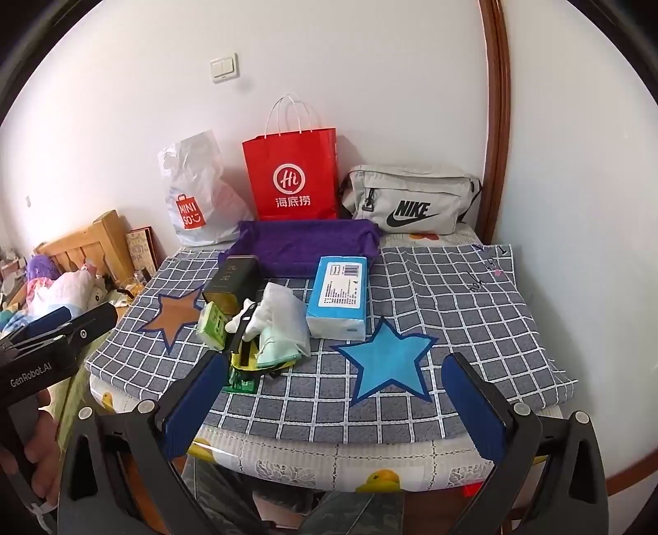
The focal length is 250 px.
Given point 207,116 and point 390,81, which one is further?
point 207,116

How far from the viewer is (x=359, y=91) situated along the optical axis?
0.560m

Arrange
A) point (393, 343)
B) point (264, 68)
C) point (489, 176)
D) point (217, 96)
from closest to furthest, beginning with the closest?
point (393, 343) < point (264, 68) < point (217, 96) < point (489, 176)

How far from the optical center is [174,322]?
44.8 cm

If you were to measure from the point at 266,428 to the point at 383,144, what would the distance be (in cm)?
73.4

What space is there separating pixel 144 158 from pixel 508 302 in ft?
3.916

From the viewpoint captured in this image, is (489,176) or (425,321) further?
(489,176)

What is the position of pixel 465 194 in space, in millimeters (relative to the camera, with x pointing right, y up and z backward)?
(361, 236, -602)

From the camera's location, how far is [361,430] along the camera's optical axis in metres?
0.281

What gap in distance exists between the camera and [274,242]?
654 millimetres

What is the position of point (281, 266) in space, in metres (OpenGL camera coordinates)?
(-0.111, 0.028, -0.524)

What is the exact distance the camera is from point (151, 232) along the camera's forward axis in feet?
2.809

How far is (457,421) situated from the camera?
273mm

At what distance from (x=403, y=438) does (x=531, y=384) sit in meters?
0.220

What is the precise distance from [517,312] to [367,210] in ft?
1.455

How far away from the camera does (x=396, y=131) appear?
627mm

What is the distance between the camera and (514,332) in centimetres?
36.8

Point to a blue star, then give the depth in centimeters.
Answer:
(386,358), 36.6 centimeters
